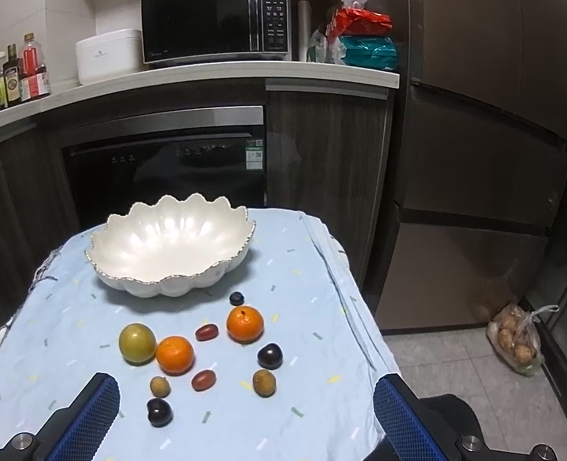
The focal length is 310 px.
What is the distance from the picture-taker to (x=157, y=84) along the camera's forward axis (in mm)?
654

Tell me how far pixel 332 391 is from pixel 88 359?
12.13 inches

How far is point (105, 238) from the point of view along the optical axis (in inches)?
19.38

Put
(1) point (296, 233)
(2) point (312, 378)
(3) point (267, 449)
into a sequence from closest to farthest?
1. (3) point (267, 449)
2. (2) point (312, 378)
3. (1) point (296, 233)

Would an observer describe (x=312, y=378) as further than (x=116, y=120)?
No

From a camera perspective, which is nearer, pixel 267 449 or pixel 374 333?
pixel 267 449

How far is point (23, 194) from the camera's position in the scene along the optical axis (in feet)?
1.981

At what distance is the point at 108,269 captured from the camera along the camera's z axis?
1.473ft

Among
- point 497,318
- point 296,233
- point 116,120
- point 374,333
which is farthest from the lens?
point 497,318

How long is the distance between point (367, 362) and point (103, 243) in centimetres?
46.2

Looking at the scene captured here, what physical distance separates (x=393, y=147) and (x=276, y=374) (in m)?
0.681

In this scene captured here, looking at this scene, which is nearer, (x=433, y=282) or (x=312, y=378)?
(x=312, y=378)

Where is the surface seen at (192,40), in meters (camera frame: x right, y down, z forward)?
(-0.249, -0.590, 0.791)

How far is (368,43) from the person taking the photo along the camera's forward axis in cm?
67.4

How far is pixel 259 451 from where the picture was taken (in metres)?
0.240

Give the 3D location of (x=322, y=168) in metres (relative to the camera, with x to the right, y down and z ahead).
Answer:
(0.106, -0.169, 0.830)

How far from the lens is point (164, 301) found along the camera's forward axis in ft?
1.412

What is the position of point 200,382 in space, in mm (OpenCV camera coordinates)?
(-88, 163, 299)

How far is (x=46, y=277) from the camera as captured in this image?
0.450 m

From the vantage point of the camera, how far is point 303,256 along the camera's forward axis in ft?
1.777

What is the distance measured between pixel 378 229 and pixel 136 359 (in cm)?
77.8

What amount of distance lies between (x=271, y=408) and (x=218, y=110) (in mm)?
679

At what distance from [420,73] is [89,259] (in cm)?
77.9
